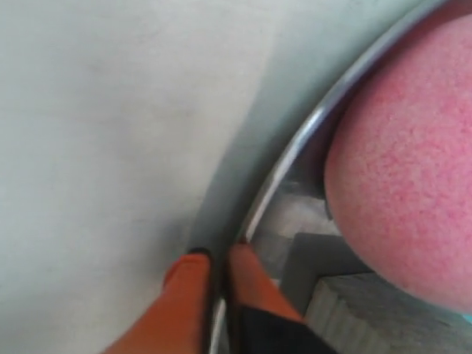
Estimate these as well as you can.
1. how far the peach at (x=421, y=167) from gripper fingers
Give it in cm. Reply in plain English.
Right now, the peach at (x=421, y=167) is 5.9 cm from the gripper tips.
